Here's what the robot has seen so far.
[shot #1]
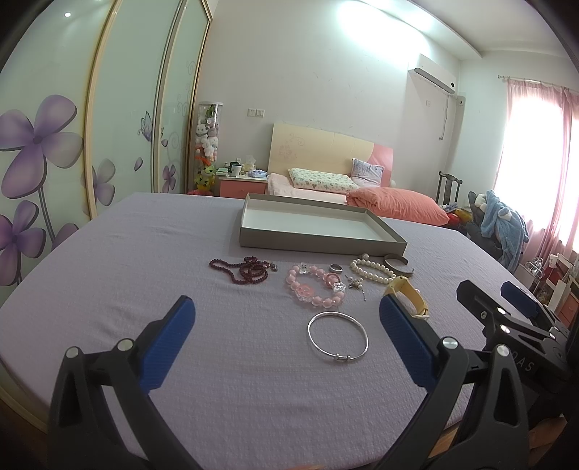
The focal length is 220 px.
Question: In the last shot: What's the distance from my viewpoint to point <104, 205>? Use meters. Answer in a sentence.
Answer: Measured from the camera, point <104, 205> is 0.796 m away.

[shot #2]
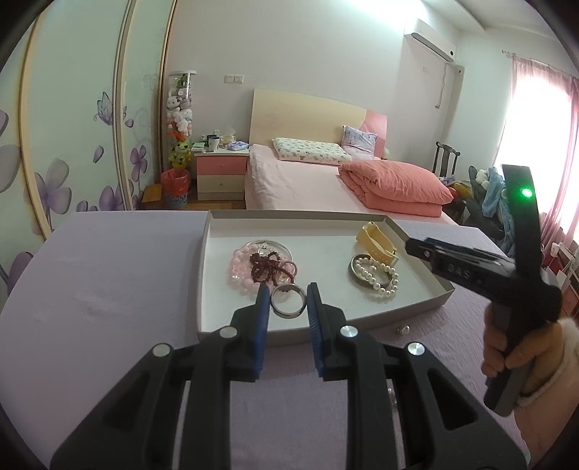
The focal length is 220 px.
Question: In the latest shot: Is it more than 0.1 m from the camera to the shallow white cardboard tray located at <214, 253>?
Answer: Yes.

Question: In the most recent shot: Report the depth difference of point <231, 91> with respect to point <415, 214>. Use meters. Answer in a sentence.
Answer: The depth gap between point <415, 214> and the farther point <231, 91> is 0.427 m.

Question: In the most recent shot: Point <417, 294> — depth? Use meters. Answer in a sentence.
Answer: In camera coordinates, point <417, 294> has a depth of 0.277 m.

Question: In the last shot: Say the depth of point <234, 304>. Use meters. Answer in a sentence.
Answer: From the lens, point <234, 304> is about 0.227 m away.

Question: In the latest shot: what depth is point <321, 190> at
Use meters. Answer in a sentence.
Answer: The camera is separated from point <321, 190> by 1.329 m.

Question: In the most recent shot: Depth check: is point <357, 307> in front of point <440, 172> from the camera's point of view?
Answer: Yes.

